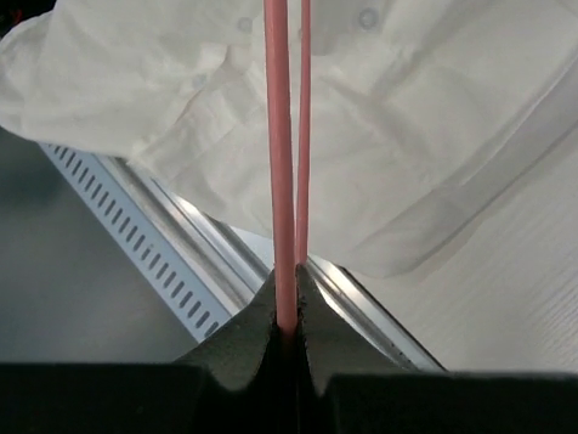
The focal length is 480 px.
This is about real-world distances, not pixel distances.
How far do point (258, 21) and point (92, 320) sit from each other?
0.300m

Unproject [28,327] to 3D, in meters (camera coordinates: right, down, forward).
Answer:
(-0.257, 0.109, 0.474)

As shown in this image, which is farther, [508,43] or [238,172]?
[238,172]

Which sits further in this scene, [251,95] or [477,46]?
[251,95]

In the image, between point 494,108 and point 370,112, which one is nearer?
point 494,108

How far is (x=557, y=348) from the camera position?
27.7 centimetres

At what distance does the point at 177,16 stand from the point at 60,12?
100 mm

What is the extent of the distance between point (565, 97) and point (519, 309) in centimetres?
12.6

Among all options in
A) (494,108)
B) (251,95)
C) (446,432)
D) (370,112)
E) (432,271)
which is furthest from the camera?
(251,95)

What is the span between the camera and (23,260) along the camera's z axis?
18.68 inches

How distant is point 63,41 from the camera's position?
36.3cm

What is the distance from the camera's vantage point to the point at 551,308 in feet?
0.910

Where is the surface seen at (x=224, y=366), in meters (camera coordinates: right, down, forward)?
(-0.010, 0.023, 0.075)

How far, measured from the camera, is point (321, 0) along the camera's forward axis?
0.867 feet

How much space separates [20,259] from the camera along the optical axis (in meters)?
0.477

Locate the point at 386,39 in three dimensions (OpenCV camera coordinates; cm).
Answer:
(5.5, -10.0, 26.4)

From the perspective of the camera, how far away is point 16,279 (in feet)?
1.574

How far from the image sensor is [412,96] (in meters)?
0.271

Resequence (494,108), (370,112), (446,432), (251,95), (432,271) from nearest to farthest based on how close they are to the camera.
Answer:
(446,432)
(494,108)
(370,112)
(432,271)
(251,95)

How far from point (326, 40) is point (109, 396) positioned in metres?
0.273

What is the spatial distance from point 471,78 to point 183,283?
26.3 cm

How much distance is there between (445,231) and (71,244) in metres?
0.335

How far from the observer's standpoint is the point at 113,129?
38.0 cm
